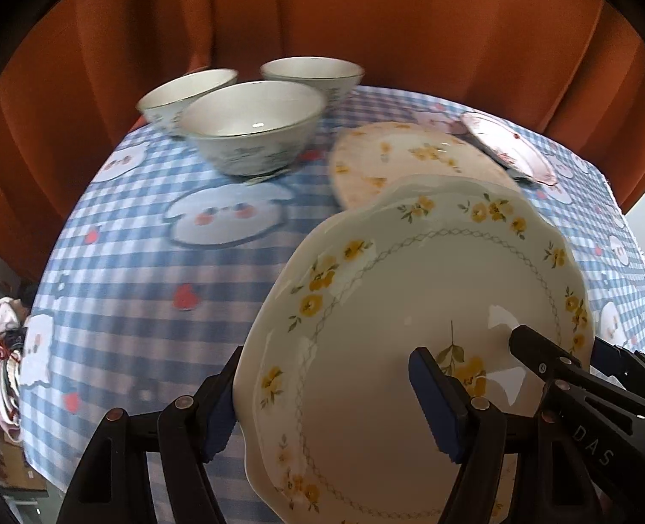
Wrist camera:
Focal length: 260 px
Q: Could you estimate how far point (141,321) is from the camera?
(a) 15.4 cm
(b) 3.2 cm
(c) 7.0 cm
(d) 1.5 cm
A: (a)
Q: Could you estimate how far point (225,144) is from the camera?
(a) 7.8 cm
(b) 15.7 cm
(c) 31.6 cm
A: (b)
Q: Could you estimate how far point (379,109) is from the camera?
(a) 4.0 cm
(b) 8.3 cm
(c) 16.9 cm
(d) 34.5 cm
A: (d)
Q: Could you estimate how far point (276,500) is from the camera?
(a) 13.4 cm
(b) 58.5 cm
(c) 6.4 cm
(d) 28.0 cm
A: (c)
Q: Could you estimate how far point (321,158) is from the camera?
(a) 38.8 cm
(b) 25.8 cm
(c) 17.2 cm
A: (b)
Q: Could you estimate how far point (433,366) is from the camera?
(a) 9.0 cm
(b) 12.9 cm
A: (a)
